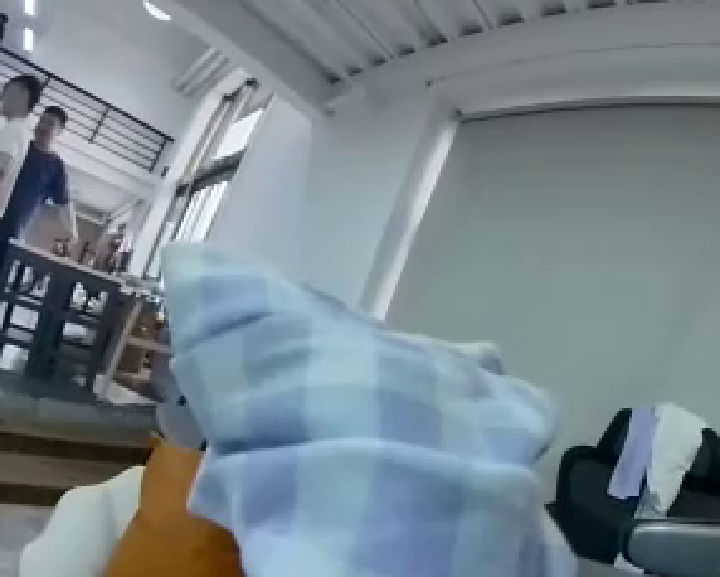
For this image, determine the depth of the spot at (182, 157). Use m. Reply in plain English. -> 6.56 metres.
Work out how far the spot at (595, 97) is from the camera's viewpoint. Use m. Reply in plain English. -> It's 1.59 metres away.
Tell me how far into the scene the spot at (290, 84) sits, measured from the camera. Use m. Reply in plain English. -> Looks like 2.68 metres.
Could you estimate how far the spot at (300, 270) is from the camera? Use m. Reply in plain English. -> It's about 2.37 metres away.
Measure the spot at (524, 240) to the spot at (552, 185), straight line. Use m. Reply in plain English. -> 0.31 metres
What's the camera depth reading for the spot at (552, 185)? Use m. Reply in plain English. -> Around 1.61 metres.
How far back from the lens is the spot at (524, 240)? Use m. Reply in plain English. -> Depth: 1.60 metres.
